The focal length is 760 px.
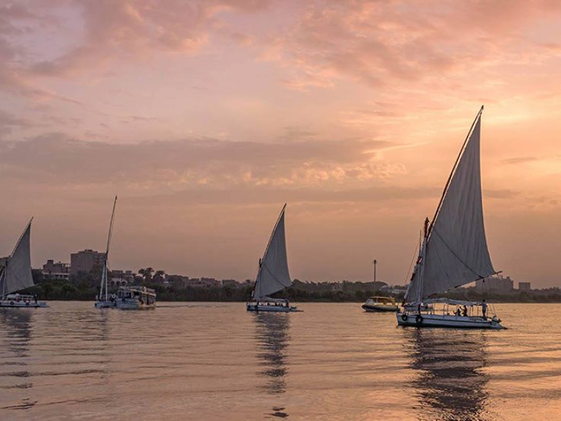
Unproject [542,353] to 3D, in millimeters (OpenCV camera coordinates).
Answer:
(18264, 9992, 52632)

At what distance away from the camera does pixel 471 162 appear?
71.6 meters

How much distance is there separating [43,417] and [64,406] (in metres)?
2.13

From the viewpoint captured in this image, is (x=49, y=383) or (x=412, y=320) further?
(x=412, y=320)

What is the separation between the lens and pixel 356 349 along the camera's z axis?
52421 mm

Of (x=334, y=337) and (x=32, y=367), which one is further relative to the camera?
(x=334, y=337)

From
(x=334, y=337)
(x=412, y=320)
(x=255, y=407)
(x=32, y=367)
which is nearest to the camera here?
(x=255, y=407)

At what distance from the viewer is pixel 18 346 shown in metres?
50.6

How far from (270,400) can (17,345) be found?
2865 cm

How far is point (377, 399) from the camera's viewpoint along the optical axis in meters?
29.3

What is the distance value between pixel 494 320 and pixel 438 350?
28481 mm

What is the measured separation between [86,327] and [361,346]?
33032 mm

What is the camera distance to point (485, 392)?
3213cm

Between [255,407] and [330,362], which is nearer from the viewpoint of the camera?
[255,407]

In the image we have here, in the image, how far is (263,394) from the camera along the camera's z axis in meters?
30.1

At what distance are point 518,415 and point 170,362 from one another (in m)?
20.4

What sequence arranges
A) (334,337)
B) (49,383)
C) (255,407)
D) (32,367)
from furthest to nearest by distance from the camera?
1. (334,337)
2. (32,367)
3. (49,383)
4. (255,407)

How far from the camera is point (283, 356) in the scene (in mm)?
45562

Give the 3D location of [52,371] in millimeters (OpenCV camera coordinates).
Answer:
(-10985, 7751, 36471)

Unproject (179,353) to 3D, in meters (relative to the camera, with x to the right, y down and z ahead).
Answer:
(-6.30, 8.93, 47.08)

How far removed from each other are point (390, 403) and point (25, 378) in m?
16.3

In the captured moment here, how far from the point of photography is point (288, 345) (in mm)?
54873

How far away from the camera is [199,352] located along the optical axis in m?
48.2
